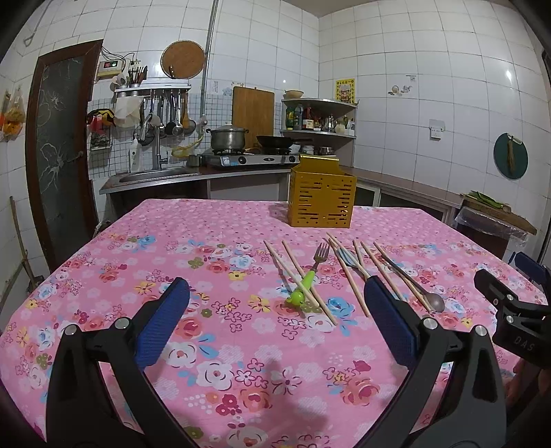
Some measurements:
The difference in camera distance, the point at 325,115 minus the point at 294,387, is 178.8 cm.
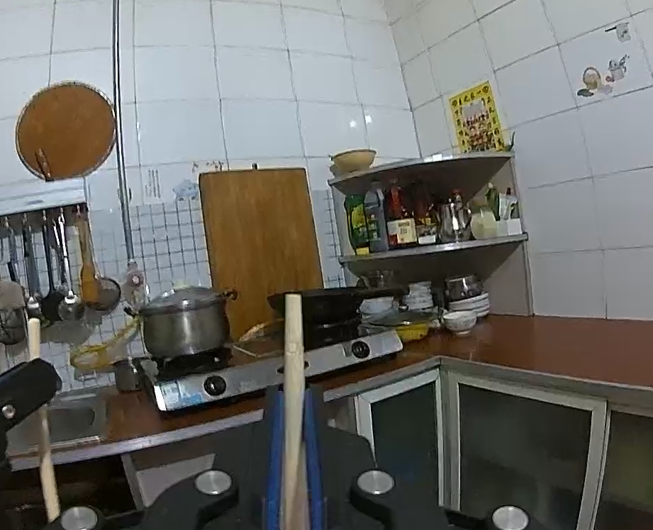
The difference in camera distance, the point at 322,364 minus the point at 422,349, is -20.6 cm.
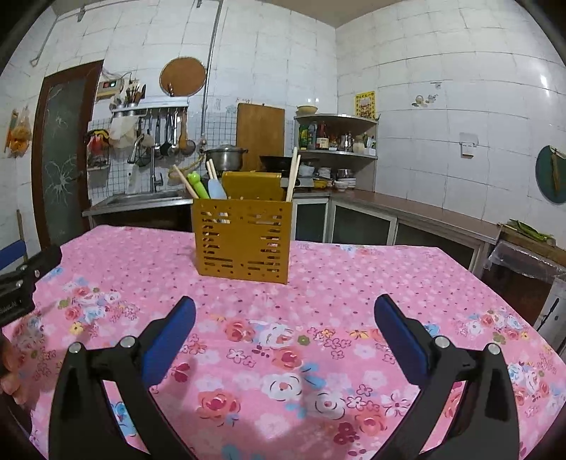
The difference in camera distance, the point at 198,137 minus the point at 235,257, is 110.7 cm.
